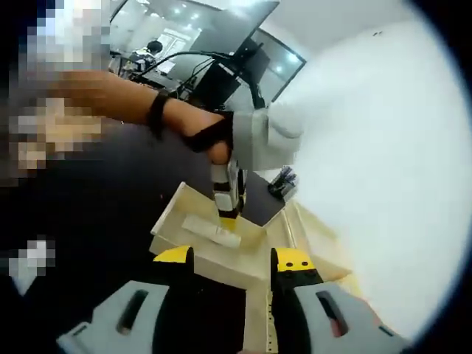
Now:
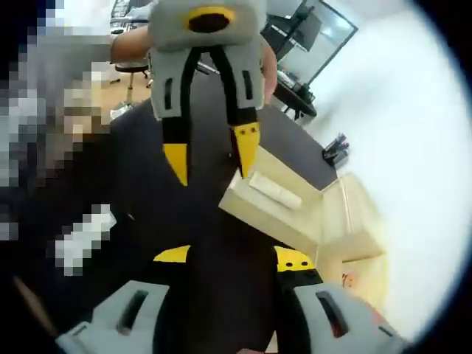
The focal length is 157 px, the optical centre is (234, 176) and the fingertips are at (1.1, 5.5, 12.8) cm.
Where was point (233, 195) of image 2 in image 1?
[159, 239]
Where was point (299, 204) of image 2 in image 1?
[239, 243]
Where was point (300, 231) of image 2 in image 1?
[242, 271]
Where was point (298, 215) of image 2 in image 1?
[239, 254]
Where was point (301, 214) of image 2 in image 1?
[242, 252]
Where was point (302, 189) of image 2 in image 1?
[241, 226]
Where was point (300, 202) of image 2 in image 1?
[240, 240]
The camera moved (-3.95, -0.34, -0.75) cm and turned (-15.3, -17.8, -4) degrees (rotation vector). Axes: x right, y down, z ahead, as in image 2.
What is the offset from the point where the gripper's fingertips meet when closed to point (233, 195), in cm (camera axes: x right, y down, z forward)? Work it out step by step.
In image 1: (159, 239)
Lens distortion: too large to triangulate
Depth ≈ 21.0 cm
Right of the camera = (x − centre x) × depth / focal length = (233 − 234) × 21.0 / 157 = -0.1 cm
Down from the camera = (y − centre y) × depth / focal length = (195 − 176) × 21.0 / 157 = 2.5 cm
From the fingertips = (right, down, depth) − fingertips = (-0.1, 2.5, 21.0) − (1.1, 5.5, 12.8) = (-1.2, -3.0, 8.2) cm
If I closed now, would that point be between the fingertips? no
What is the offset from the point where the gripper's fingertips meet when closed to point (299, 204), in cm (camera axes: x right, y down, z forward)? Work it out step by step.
In image 1: (239, 243)
Lens distortion: too large to triangulate
Depth ≈ 29.8 cm
Right of the camera ≈ 13.5 cm
Down from the camera ≈ 5.7 cm
From the fingertips = (right, down, depth) − fingertips = (13.5, 5.7, 29.8) − (1.1, 5.5, 12.8) = (12.4, 0.2, 17.0) cm
If I closed now, would that point be between the fingertips? no
